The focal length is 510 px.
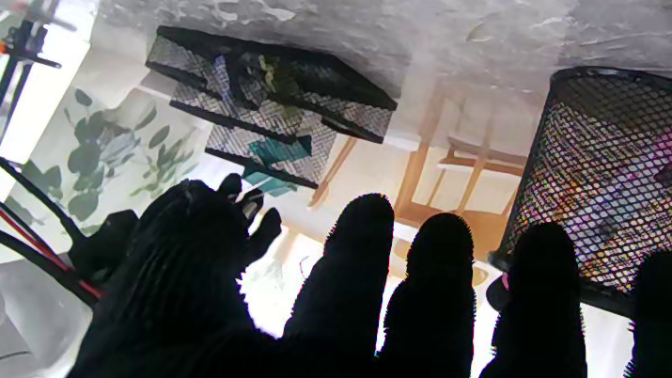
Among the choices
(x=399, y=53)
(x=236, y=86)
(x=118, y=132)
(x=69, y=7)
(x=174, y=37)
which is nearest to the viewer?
(x=399, y=53)

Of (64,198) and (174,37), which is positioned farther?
(64,198)

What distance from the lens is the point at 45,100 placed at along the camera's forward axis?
1.191 m

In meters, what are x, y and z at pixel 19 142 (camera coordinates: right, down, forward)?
(-0.657, -0.102, 1.195)

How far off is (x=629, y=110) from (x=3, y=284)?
1.193 feet

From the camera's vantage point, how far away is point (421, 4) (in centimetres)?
21.3

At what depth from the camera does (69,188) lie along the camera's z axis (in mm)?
1142

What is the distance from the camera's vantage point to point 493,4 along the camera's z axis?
186 mm

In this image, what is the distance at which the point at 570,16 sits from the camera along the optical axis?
173mm

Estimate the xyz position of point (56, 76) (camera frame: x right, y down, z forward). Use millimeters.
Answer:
(-586, -243, 1189)

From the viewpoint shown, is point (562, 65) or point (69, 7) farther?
point (69, 7)

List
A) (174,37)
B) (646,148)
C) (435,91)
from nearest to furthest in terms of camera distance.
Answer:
1. (646,148)
2. (435,91)
3. (174,37)

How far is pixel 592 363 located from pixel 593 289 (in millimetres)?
288

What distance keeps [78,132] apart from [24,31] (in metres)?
0.215

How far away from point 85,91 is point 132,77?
106 mm

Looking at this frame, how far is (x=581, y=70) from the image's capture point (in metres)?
0.217

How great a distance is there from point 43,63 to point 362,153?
0.774 metres

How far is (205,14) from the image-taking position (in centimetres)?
38.3

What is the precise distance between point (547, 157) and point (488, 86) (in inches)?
3.29

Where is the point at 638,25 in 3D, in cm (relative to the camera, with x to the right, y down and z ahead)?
(10.4, -5.6, 16.0)

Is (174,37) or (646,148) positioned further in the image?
(174,37)

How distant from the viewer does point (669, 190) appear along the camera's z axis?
0.206 m

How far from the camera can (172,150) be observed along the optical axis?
106.3 cm
